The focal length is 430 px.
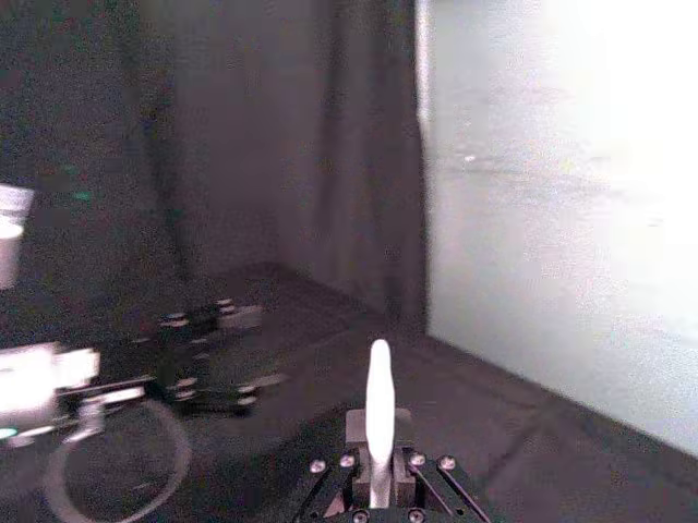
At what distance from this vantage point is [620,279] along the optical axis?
646 mm

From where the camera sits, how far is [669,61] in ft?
1.744

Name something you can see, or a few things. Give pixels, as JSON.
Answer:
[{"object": "spoon", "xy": [378, 399]}]

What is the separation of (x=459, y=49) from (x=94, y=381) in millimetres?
733

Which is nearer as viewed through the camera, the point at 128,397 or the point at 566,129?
the point at 128,397

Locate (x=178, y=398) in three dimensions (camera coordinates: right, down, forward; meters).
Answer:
(-0.121, 0.097, 0.304)

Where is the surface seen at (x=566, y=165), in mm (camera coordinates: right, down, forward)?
(337, -150, 659)

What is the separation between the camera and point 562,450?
0.370 m

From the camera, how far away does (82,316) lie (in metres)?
0.703

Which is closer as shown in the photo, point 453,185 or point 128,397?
point 128,397

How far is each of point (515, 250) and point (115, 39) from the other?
720 millimetres

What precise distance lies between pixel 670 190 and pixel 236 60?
0.675m

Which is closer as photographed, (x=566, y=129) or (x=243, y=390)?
(x=243, y=390)

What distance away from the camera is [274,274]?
0.810 meters

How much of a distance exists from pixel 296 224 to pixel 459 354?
46.0 cm

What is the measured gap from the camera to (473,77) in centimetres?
73.6

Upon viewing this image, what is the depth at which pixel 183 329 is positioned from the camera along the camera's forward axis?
0.353m

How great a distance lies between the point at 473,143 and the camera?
0.771 m
